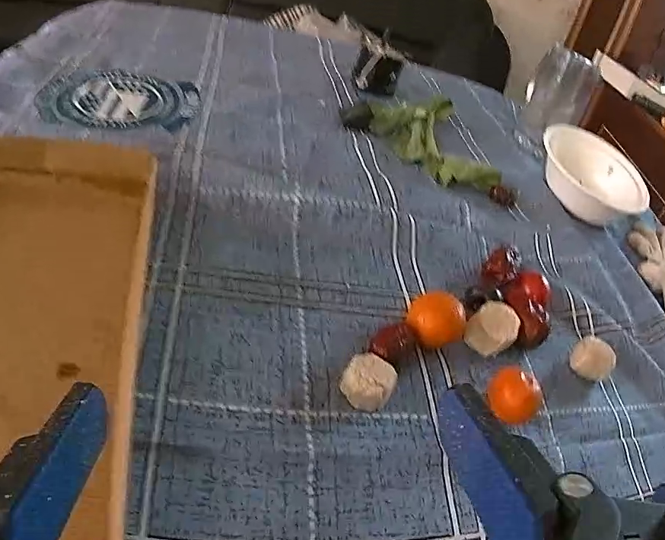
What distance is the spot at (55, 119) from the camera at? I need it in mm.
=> 327 millimeters
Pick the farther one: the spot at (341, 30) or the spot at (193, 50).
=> the spot at (341, 30)
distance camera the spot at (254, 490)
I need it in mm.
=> 183 millimeters
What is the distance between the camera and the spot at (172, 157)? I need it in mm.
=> 302 millimeters
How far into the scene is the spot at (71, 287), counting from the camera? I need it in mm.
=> 219 millimeters
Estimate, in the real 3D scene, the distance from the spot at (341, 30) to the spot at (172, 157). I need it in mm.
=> 774 millimeters
